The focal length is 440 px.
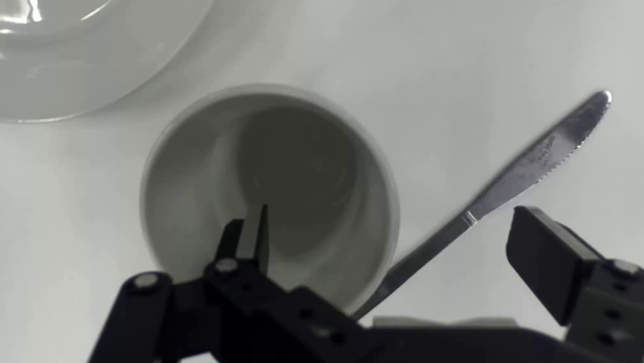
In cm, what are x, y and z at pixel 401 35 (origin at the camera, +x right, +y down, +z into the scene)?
(4.1, -7.5, 22.8)

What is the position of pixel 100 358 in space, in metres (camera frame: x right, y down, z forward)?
(-0.041, 0.033, 0.082)

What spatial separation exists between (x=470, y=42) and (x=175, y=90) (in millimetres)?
161

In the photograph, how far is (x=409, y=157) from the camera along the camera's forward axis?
245 mm

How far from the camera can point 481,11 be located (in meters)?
0.222

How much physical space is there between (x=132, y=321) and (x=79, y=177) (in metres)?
0.205

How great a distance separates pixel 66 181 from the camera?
26.5 centimetres

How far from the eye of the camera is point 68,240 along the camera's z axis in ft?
0.905

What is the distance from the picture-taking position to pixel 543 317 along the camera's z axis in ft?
0.865

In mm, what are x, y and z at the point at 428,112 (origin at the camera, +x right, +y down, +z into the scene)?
(57, -37, 238)

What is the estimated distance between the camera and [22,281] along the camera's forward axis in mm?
287

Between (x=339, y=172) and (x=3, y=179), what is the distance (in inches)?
8.38

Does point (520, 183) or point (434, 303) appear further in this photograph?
point (434, 303)

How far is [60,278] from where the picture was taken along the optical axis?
0.931ft

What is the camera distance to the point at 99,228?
0.272 metres

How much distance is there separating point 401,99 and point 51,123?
20.6 centimetres

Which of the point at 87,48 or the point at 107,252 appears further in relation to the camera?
the point at 107,252

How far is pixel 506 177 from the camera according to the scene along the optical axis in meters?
0.243

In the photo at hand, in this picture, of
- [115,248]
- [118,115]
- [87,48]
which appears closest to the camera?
[87,48]

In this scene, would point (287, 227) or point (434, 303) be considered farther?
point (434, 303)

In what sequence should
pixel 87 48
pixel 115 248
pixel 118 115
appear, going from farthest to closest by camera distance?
1. pixel 115 248
2. pixel 118 115
3. pixel 87 48

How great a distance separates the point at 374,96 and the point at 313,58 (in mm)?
39

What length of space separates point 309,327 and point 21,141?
0.257 meters
